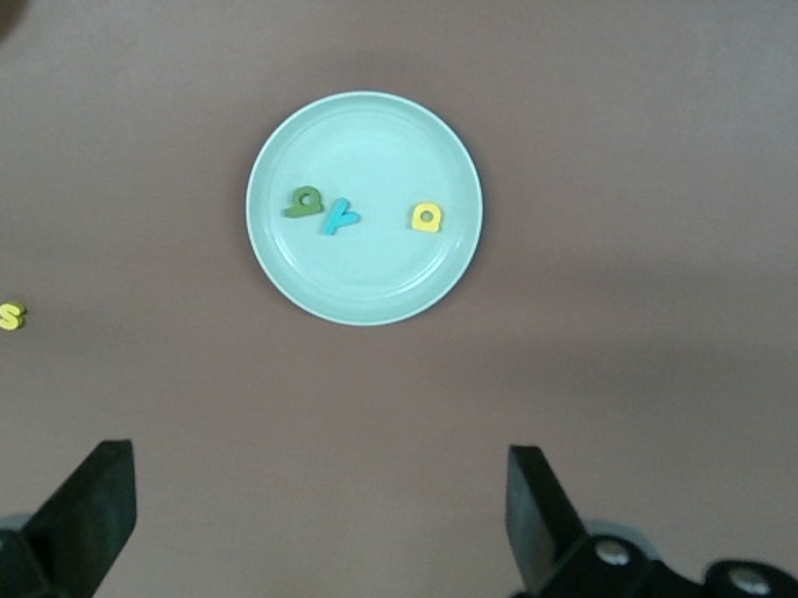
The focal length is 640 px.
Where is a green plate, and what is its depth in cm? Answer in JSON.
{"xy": [381, 293], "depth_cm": 56.5}
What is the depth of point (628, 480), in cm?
59.7
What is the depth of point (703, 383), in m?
0.58
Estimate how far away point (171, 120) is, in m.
0.55
